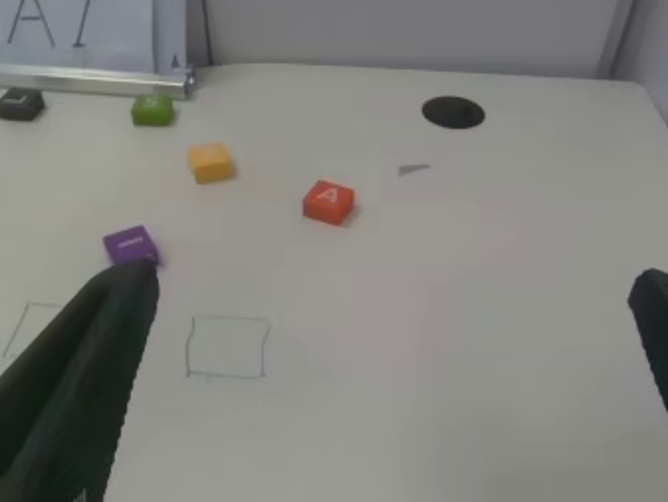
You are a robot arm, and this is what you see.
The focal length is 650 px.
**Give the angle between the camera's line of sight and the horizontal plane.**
Around 41°.

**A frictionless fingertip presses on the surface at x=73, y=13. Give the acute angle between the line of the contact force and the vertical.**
Around 63°.

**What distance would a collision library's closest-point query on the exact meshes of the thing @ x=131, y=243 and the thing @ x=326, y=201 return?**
Around 0.112m.

